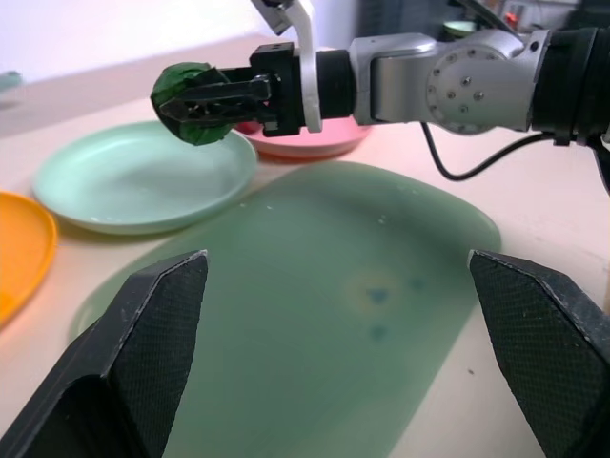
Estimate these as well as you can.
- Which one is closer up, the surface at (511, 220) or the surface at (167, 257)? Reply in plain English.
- Going with the surface at (167, 257).
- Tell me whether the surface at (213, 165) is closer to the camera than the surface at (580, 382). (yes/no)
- no
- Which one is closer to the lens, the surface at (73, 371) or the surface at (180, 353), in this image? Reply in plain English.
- The closer one is the surface at (73, 371).
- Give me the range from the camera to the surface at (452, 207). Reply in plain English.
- It's roughly 33.8cm from the lens.
